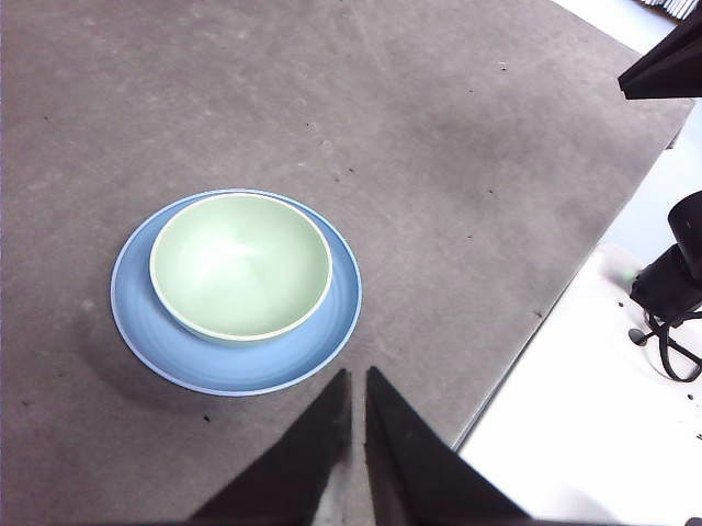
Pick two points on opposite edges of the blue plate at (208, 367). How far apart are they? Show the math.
Actual size ≈ 20.3 cm
Edge pixels: (111, 293), (361, 293)
Size in pixels = 361 - 111 = 250 px
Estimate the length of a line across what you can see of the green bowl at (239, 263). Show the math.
Actual size ≈ 14.8 cm
Edge pixels: (149, 271), (331, 263)
Size in pixels = √((331 - 149)² + (271 - 263)²) = 182 px
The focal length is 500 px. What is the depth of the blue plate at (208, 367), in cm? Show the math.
Distance from the camera = focal length · actual size / size in pixels = 500 · 20.3 / 250 = 40.6 cm
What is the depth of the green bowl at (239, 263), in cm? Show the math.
Distance from the camera = focal length · actual size / size in pixels = 500 · 14.8 / 182 = 40.7 cm
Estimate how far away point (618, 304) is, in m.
0.523
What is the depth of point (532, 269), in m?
0.526
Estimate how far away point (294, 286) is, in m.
0.446
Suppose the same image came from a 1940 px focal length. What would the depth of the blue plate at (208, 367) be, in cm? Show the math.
Distance from the camera = focal length · actual size / size in pixels = 1940 · 20.3 / 250 = 157.5 cm
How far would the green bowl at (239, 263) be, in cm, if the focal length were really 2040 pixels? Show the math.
Distance from the camera = focal length · actual size / size in pixels = 2040 · 14.8 / 182 = 165.9 cm
